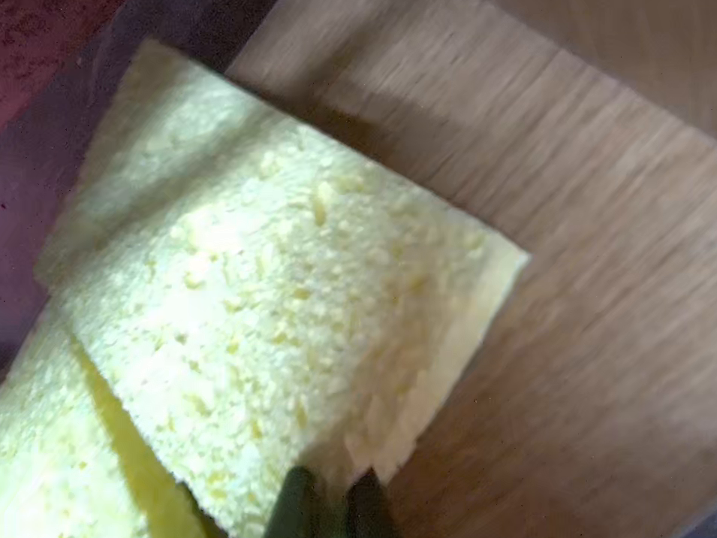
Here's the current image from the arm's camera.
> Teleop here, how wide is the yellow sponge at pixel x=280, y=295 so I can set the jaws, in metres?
0.077 m.
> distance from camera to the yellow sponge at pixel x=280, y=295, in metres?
0.110 m.
